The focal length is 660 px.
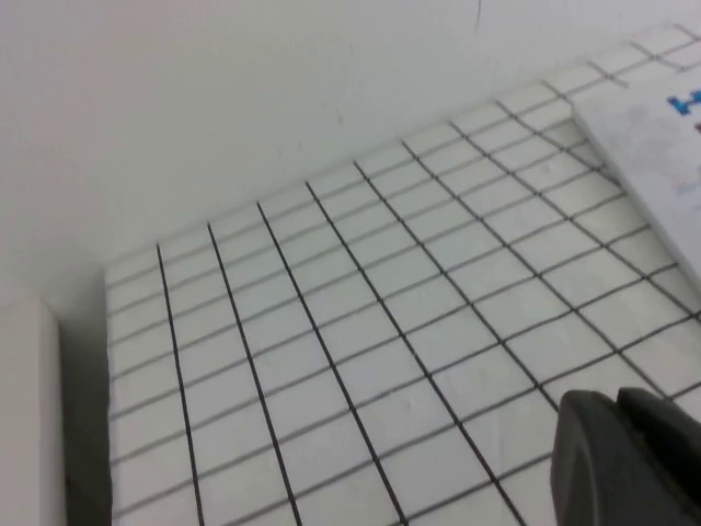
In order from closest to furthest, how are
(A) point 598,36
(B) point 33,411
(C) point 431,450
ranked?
(C) point 431,450
(B) point 33,411
(A) point 598,36

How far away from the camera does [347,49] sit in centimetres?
56.7

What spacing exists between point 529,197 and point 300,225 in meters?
0.20

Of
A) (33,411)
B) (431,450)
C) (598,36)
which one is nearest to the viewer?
(431,450)

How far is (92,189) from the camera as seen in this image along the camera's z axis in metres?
0.56

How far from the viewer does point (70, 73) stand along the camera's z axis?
49.4 cm

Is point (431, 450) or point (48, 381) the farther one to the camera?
point (48, 381)

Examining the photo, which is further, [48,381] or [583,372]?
[48,381]

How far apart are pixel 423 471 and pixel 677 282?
20.1 cm

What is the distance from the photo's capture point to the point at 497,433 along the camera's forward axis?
1.199 feet

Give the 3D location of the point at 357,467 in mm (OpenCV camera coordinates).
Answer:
(6, 110, 373)

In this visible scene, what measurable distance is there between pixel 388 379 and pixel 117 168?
0.990ft

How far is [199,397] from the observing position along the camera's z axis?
1.481 ft

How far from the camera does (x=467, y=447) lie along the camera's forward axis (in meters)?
0.36

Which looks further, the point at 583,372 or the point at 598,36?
the point at 598,36

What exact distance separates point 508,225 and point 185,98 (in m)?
0.28

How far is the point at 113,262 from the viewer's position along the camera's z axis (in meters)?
0.61

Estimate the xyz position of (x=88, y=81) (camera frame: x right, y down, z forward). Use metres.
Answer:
(-0.194, -0.143, 0.502)

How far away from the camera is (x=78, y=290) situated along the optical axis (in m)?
0.62

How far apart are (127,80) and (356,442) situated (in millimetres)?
327

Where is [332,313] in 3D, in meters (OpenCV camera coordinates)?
(-0.010, 0.031, 0.482)

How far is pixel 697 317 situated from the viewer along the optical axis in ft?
1.28

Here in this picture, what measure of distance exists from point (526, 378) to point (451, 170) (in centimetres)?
24.9
